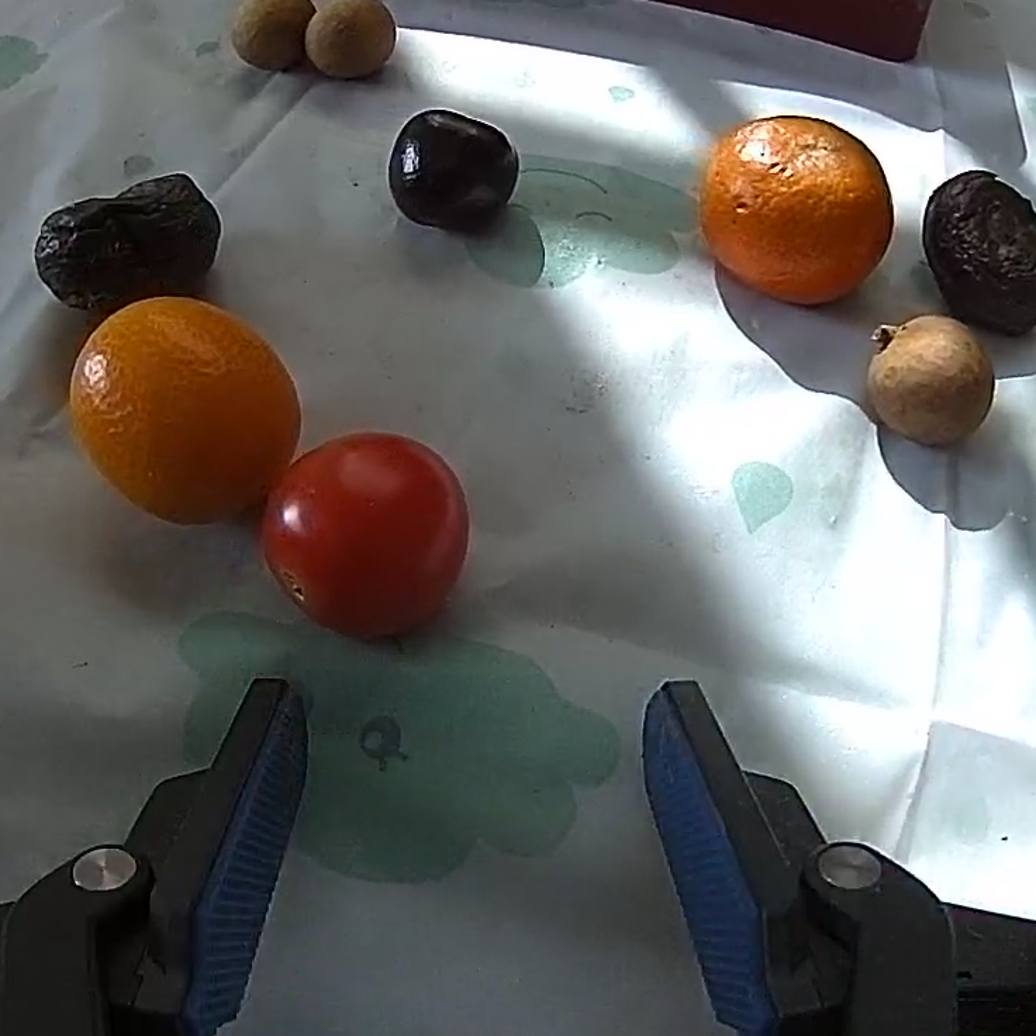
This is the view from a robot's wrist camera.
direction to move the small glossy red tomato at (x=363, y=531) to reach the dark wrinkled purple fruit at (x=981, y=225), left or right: right
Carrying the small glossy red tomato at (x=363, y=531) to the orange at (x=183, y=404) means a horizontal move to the left in the frame.
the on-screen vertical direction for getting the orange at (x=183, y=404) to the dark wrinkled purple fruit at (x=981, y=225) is up
